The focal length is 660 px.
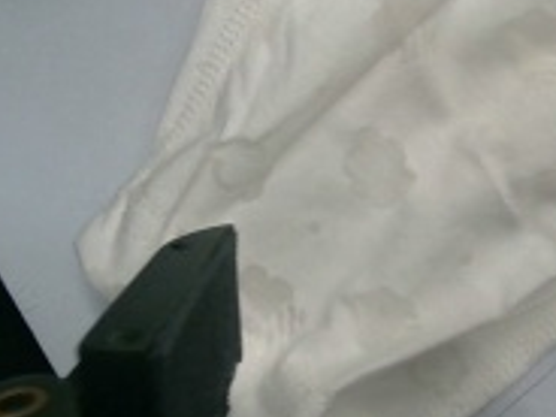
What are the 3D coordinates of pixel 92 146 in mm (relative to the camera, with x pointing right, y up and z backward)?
(-53, 18, -202)

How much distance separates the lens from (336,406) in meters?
0.150

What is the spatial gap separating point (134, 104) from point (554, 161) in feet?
0.406

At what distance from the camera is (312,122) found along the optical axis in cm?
14.5

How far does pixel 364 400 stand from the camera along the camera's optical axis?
5.90 inches

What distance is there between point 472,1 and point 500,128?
0.093 ft

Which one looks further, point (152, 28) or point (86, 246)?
point (152, 28)

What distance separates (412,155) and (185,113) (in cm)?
5.5

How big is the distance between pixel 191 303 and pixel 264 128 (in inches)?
2.73

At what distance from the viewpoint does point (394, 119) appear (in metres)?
0.144

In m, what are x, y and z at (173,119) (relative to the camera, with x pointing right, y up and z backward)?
(-0.024, 0.021, -0.163)

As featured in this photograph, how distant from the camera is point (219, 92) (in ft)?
0.505

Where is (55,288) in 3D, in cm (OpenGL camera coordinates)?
(-5.8, -2.2, -18.5)

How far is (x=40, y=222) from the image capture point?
19.5cm

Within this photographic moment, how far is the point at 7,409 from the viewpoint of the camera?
7.2 cm

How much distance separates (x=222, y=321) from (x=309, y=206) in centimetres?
6.0

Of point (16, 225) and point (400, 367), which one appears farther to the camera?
point (16, 225)

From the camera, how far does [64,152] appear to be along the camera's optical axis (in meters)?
0.204

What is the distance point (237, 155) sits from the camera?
0.146 m

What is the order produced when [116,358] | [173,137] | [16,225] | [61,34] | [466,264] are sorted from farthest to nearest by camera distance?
[61,34] > [16,225] > [173,137] > [466,264] > [116,358]

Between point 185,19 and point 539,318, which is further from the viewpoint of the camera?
point 185,19

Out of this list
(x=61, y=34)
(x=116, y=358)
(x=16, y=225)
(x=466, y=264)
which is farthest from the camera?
(x=61, y=34)
